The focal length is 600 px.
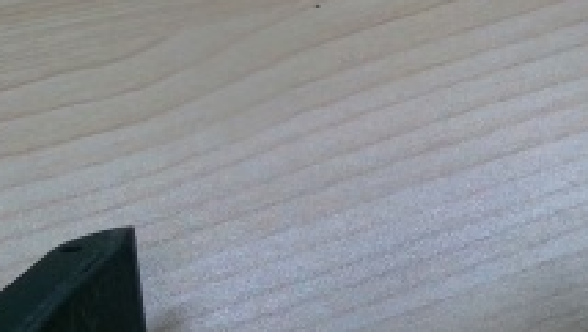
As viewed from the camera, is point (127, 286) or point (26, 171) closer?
point (127, 286)

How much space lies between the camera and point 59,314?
6.4 centimetres

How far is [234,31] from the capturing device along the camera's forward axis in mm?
141

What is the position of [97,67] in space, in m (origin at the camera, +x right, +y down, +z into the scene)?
(-0.043, -0.021, 0.137)

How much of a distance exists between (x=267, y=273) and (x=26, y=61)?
0.076 metres

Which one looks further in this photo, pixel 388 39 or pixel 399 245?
pixel 388 39

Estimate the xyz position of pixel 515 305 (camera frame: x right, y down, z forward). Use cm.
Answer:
(3.9, 2.5, 10.1)

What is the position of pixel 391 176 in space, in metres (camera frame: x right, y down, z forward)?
(0.019, 0.002, 0.117)

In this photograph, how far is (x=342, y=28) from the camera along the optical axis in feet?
0.460

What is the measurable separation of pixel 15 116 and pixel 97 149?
21 millimetres

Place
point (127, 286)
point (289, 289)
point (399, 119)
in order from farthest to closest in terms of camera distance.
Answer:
point (399, 119), point (289, 289), point (127, 286)

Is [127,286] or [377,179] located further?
[377,179]

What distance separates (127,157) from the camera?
0.122 m

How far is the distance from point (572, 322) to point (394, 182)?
0.041 metres

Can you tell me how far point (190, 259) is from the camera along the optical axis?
10.9 centimetres

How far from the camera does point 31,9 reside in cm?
14.8

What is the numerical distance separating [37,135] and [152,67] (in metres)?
0.028

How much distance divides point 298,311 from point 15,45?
91 mm

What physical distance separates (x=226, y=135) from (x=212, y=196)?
15 millimetres

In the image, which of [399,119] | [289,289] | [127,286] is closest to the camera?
[127,286]

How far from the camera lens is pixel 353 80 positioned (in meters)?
0.131

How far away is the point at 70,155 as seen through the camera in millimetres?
123

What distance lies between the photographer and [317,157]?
0.395 feet
